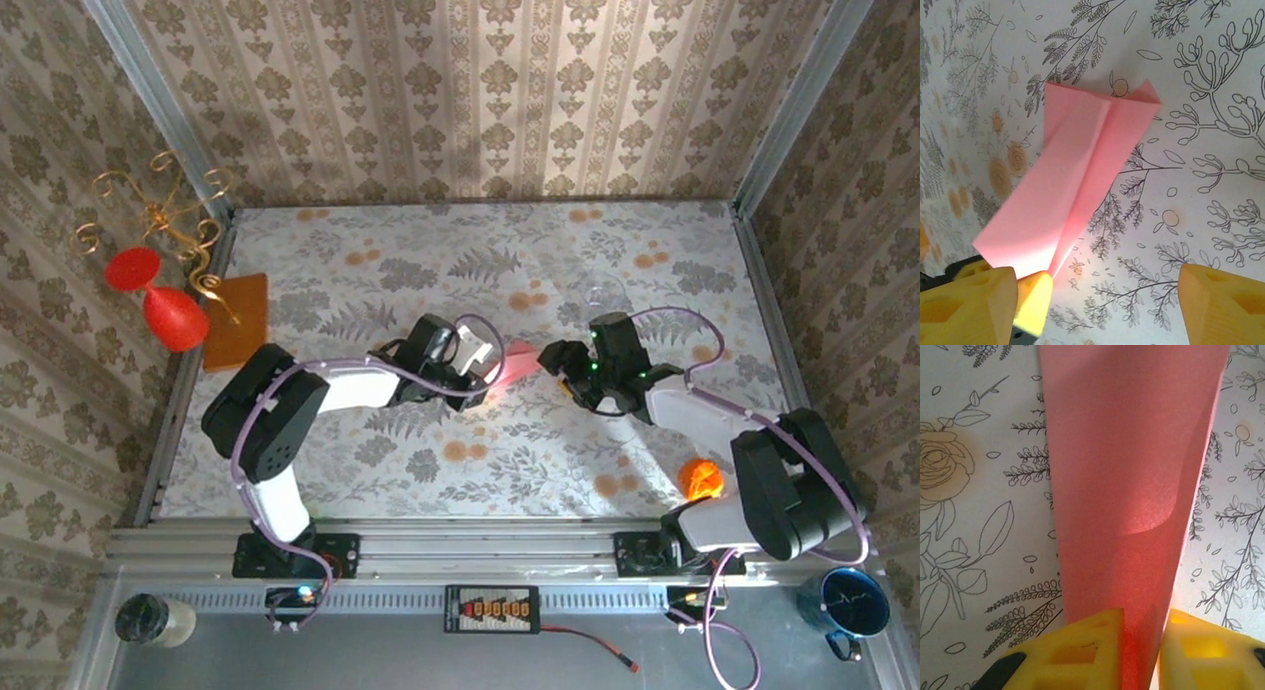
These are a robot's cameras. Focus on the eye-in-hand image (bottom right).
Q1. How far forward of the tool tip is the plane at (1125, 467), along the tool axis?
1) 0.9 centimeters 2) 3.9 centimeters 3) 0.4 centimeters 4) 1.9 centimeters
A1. 2)

